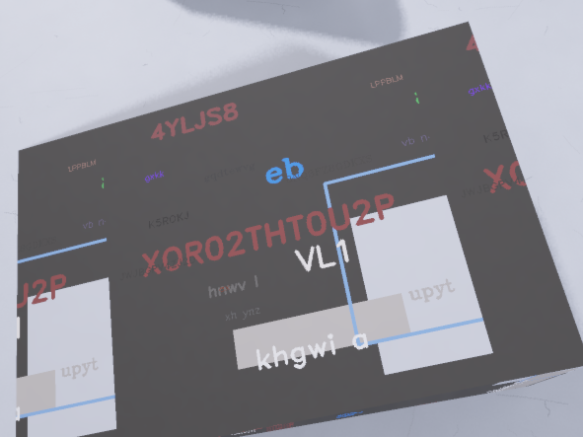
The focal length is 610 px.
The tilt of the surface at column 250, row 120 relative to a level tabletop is 15°.
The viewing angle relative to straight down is 22°.
